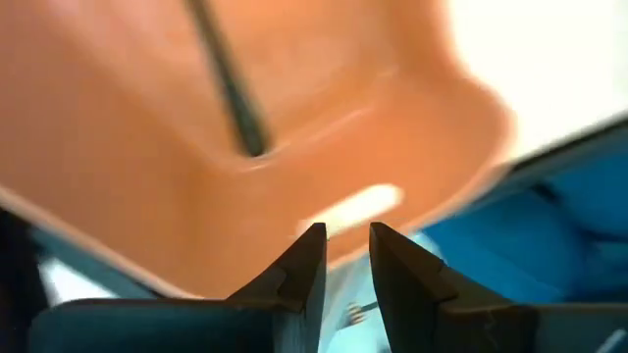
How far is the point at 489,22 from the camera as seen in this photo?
164mm

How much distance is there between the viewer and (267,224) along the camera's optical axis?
182mm

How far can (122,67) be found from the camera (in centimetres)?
14.4

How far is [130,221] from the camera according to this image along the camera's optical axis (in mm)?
132

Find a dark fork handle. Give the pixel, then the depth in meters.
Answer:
(229,88), 0.160 meters

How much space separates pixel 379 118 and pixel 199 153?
0.104 metres

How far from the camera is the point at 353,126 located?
0.185m

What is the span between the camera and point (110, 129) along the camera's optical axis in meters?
0.137

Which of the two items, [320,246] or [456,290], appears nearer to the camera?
[456,290]

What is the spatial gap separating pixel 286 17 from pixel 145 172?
0.319 ft

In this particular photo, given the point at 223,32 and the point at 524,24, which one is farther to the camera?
the point at 524,24

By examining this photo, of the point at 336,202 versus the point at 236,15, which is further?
the point at 336,202

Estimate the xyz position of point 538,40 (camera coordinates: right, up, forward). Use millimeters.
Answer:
(123, 78, 175)

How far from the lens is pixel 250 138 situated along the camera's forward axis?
7.12 inches

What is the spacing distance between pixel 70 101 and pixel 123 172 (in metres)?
0.033

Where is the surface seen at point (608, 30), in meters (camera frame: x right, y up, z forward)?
(0.166, 0.085, 0.179)

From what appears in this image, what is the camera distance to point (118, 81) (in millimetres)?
146

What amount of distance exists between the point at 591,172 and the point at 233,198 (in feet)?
0.880
